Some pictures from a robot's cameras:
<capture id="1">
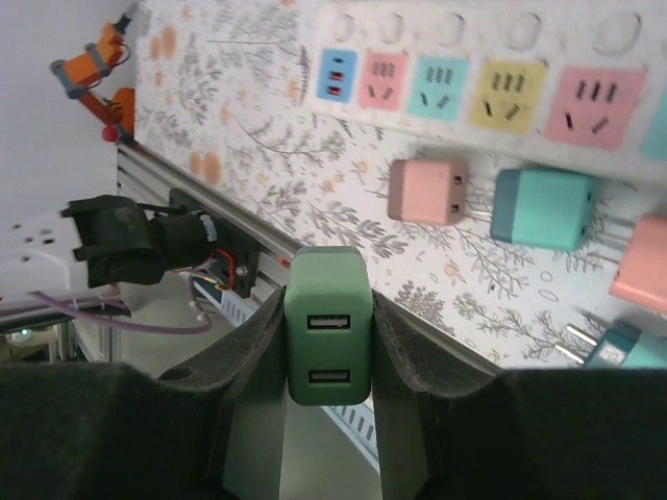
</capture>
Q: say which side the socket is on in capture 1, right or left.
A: Right
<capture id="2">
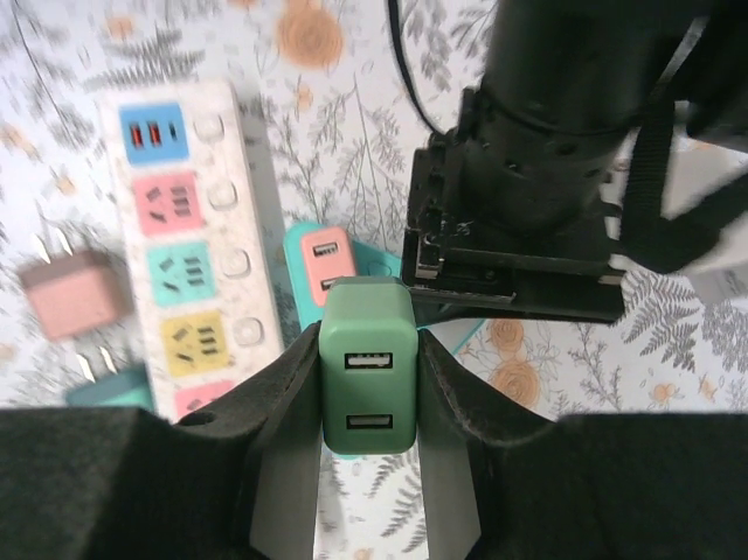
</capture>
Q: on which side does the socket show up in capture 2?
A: Left
